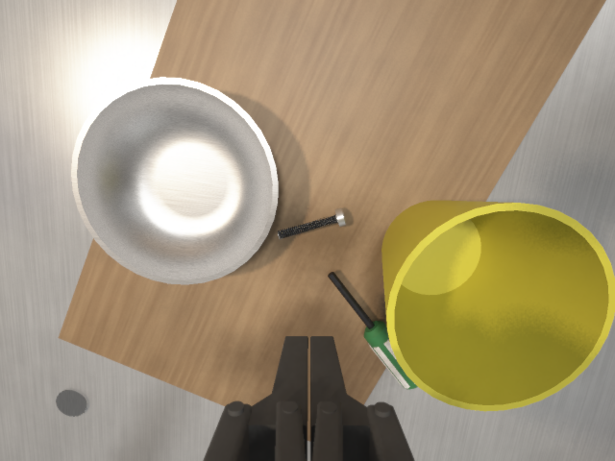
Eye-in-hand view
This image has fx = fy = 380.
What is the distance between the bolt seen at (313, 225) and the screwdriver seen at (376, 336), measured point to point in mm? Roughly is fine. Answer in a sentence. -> A string stretched from the bolt seen at (313, 225) to the screwdriver seen at (376, 336) would measure 80 millimeters.
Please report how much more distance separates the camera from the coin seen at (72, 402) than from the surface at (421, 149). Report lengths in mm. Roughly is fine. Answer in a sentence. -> The offset in depth of the coin seen at (72, 402) relative to the surface at (421, 149) is 46 millimeters.
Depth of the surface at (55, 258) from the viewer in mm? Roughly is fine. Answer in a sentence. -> The range from the camera to the surface at (55, 258) is 249 millimeters.
